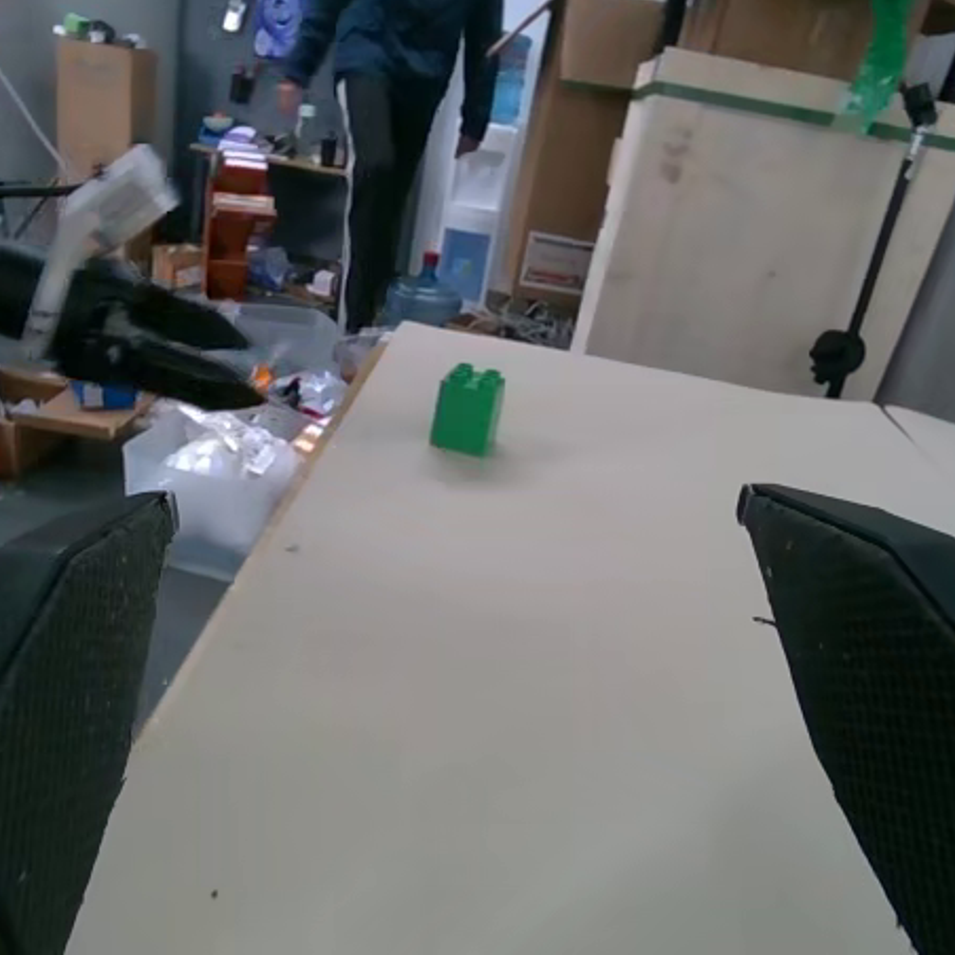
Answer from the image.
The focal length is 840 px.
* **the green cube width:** 3.4 cm.
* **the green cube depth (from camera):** 46.7 cm.
